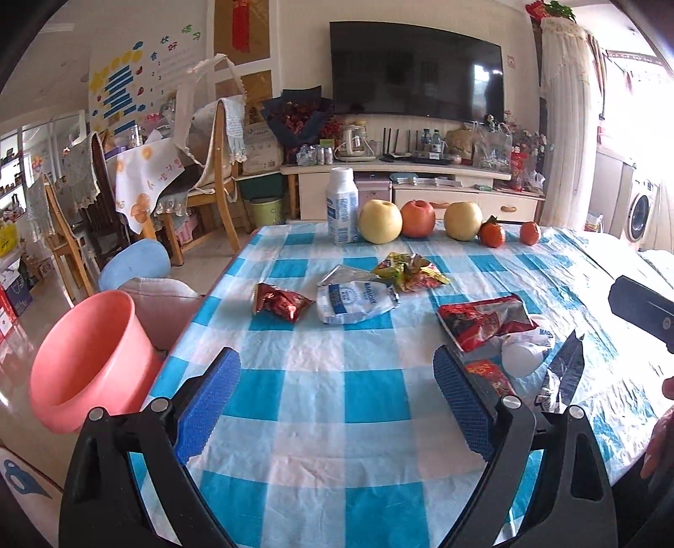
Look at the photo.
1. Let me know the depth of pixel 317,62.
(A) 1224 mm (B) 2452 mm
(A) 1224 mm
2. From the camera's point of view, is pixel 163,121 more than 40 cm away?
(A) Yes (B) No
(A) Yes
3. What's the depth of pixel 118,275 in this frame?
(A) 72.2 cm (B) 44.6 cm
(B) 44.6 cm
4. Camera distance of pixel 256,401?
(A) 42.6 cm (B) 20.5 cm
(B) 20.5 cm
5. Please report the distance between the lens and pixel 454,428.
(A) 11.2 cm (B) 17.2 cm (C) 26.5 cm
(B) 17.2 cm
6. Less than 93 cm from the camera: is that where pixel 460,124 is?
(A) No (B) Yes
(A) No
